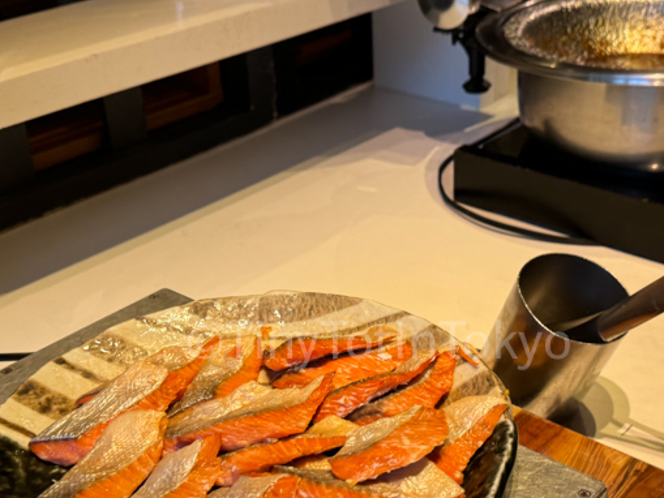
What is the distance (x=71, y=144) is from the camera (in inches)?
54.2

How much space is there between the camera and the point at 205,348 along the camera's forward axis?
731 mm

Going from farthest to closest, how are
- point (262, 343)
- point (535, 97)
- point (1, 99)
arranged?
point (535, 97), point (1, 99), point (262, 343)

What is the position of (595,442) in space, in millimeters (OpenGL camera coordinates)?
(212, -155, -750)

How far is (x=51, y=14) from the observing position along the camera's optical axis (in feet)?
3.92

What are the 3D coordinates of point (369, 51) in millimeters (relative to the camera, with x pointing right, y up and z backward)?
(71, 358, -1790)

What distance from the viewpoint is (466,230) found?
4.06ft

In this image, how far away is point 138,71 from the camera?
1070 mm

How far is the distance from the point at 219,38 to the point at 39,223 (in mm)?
383

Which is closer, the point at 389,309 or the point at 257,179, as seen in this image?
the point at 389,309

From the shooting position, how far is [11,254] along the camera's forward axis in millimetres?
1237

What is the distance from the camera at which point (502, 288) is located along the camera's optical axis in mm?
1092

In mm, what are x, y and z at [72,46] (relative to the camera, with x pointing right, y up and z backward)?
(-273, 212, -1053)

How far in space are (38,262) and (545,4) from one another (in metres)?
0.73

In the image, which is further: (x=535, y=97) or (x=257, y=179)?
(x=257, y=179)

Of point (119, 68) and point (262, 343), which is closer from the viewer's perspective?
point (262, 343)

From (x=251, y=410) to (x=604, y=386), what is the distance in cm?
42

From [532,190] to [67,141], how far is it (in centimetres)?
65

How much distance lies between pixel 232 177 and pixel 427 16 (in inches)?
14.6

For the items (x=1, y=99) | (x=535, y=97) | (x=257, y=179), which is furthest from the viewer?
(x=257, y=179)

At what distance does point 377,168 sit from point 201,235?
1.03ft

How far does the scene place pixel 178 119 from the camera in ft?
4.98

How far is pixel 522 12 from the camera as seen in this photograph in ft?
4.14
